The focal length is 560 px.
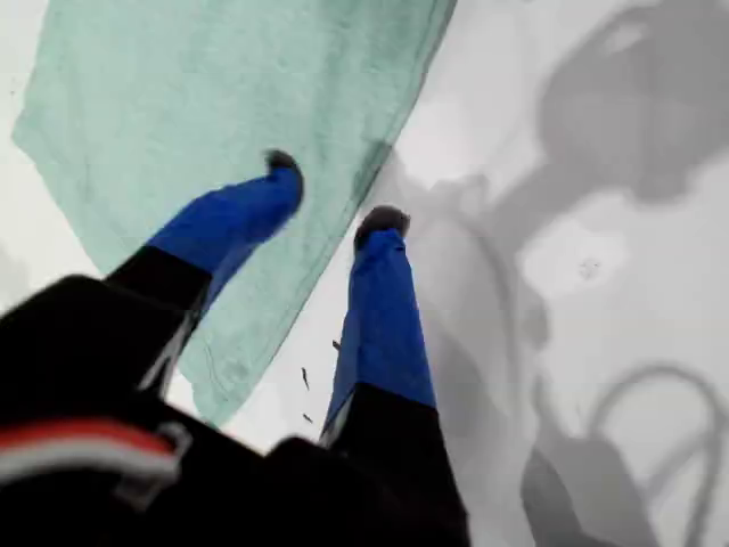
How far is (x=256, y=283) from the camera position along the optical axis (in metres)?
0.282

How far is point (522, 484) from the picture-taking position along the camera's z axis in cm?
21.9

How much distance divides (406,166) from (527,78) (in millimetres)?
55

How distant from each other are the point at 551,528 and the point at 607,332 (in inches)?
3.22

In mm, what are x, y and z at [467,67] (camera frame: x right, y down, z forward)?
(38, -74, 201)

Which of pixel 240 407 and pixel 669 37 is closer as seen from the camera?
pixel 669 37

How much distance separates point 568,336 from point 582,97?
0.081 meters

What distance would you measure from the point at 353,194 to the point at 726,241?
13.4cm

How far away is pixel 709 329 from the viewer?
0.176 m

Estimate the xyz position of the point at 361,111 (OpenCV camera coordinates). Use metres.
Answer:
(0.000, -0.066, 0.227)

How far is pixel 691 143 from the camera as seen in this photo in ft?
0.557

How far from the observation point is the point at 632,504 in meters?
0.197

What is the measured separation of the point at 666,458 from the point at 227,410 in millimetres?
212

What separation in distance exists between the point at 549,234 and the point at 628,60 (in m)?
0.059

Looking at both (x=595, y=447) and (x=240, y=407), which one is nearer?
(x=595, y=447)

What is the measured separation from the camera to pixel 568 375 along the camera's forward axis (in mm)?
201

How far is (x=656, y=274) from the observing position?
181 mm

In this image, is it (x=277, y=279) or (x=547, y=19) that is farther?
(x=277, y=279)

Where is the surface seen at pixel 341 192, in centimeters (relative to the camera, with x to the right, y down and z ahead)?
(-0.9, -3.5, 24.2)

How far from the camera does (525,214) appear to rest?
199 mm

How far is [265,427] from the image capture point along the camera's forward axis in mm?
296
